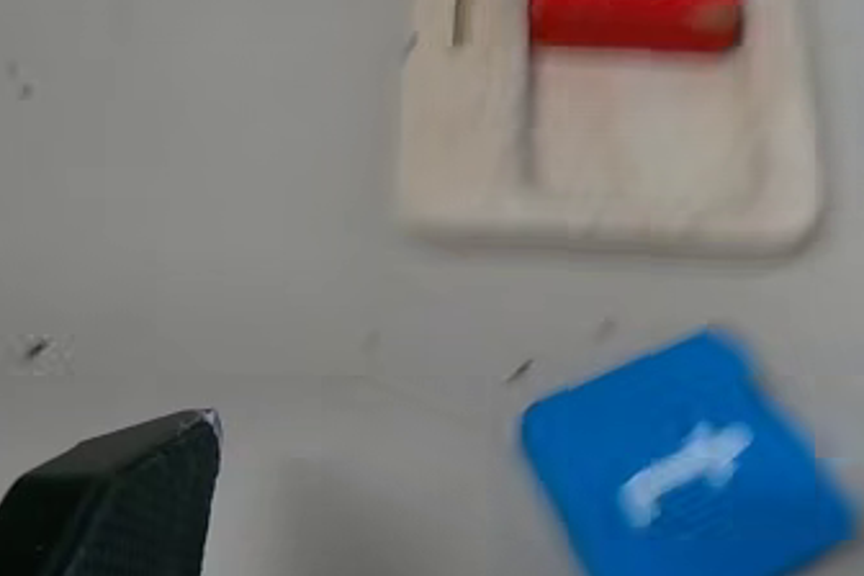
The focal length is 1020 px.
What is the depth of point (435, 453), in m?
0.127
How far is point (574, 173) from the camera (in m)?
0.146
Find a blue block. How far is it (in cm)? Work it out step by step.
Pixel: (687, 489)
Endpoints: (572, 537), (787, 420)
Span in the image = √((787 − 572)² + (537 − 420)²) = 245 px
Physical span ≈ 3.1 cm
Distance = focal length × physical span ÷ span in the image = 1020 × 3.1 ÷ 245 = 12.9 cm
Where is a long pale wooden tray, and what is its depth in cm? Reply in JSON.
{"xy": [556, 147], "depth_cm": 14.8}
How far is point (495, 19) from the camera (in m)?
0.160
